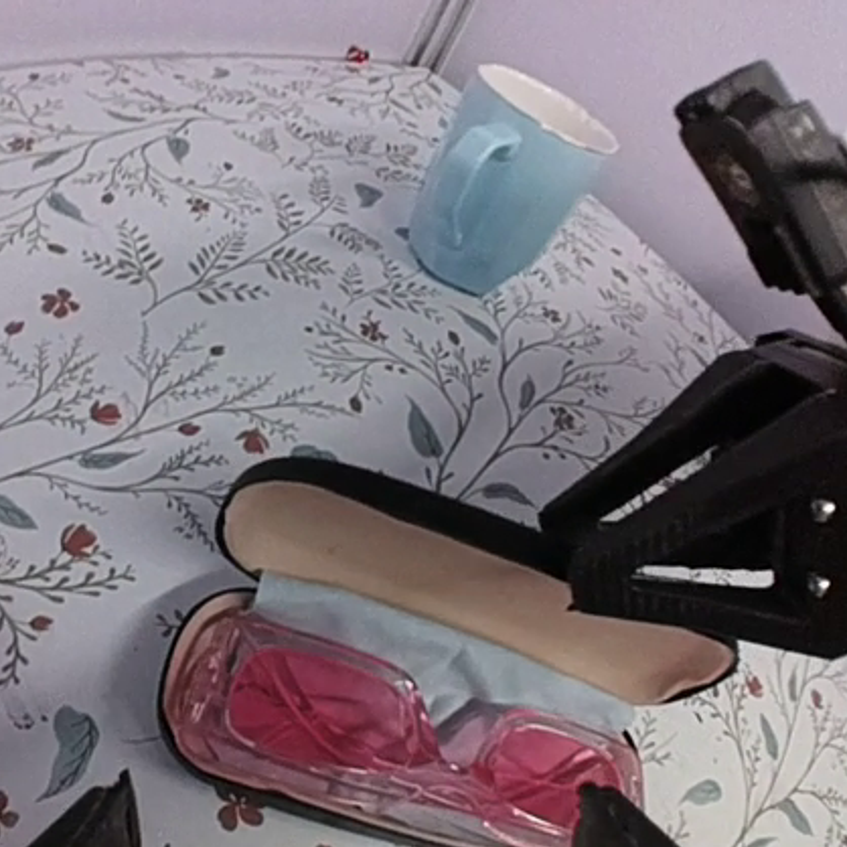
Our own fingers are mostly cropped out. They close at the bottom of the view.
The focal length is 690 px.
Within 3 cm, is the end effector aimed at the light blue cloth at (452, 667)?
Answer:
No.
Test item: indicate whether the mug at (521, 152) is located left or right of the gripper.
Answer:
My answer: right.
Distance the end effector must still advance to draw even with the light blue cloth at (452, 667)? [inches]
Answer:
Close to 3.6 in.
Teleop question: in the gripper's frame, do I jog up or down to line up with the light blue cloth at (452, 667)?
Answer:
Shift down.
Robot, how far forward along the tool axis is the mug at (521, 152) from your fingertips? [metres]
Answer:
0.262 m more.
